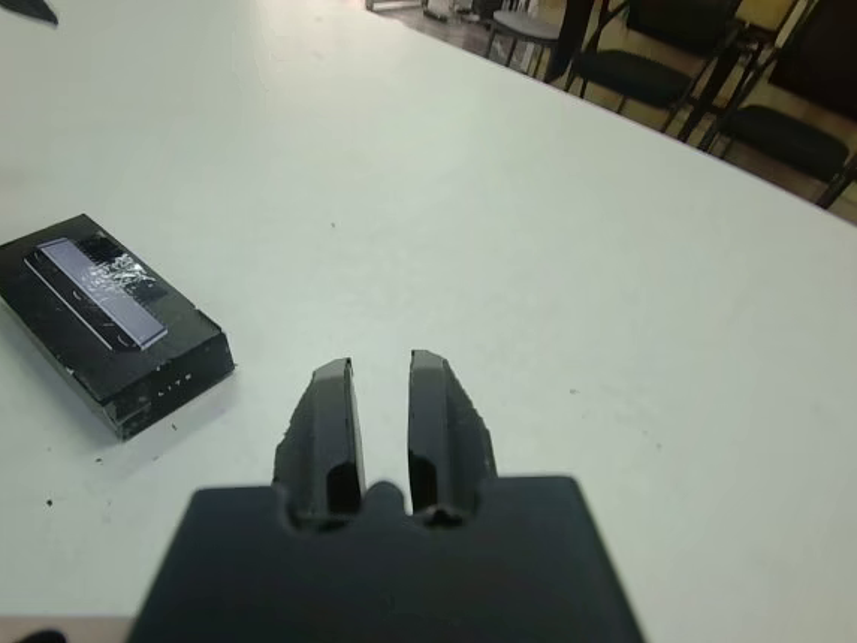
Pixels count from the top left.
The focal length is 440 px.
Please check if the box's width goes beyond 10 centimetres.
no
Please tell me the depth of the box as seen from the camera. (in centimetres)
18.3
